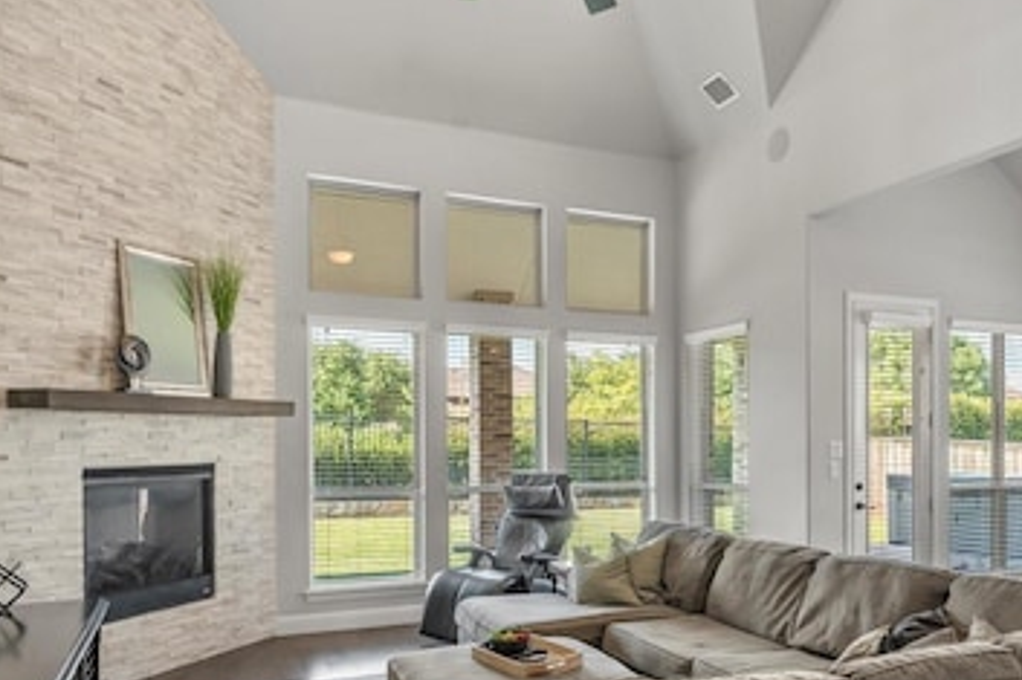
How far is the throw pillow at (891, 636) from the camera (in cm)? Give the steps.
Edges: (836, 659), (962, 632)
Physical span ≈ 41.2 cm
Span in pixels = √((962 - 836)² + (659 - 632)²) = 129 px
Focal length ≈ 860 px
Distance = focal length · physical span / span in pixels = 860 · 41.2 / 129 = 274.7 cm
